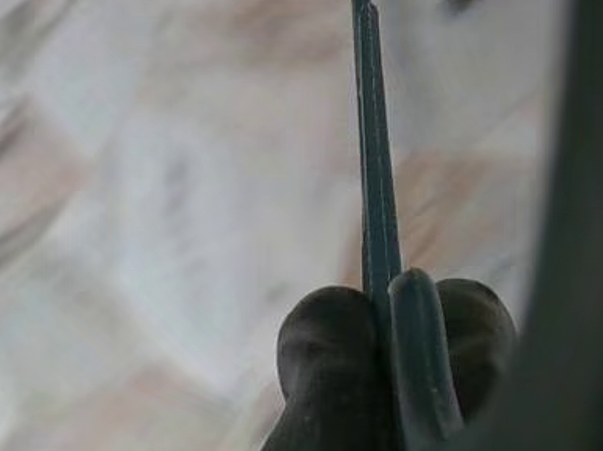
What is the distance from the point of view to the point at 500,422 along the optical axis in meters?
0.088

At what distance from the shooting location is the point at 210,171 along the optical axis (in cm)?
83.7

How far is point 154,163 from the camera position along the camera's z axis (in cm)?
87.2

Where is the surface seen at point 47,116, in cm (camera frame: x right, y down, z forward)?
(-37.6, -16.0, 97.8)

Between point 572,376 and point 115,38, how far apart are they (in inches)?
37.37

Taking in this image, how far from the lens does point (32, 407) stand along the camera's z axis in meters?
0.880

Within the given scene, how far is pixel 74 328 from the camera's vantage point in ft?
2.867

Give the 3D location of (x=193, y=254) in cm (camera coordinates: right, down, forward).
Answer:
(-13.6, 3.8, 81.6)

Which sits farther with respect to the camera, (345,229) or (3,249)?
(3,249)

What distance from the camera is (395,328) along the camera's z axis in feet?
0.294

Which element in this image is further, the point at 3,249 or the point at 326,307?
the point at 3,249

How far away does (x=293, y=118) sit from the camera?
81.2 cm

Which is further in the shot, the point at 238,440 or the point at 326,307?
the point at 238,440

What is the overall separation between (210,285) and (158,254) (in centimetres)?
9.0

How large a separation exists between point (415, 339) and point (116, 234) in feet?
2.712

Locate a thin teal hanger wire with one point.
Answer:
(370,126)

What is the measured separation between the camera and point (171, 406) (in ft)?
2.632

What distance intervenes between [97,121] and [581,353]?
90.7 centimetres
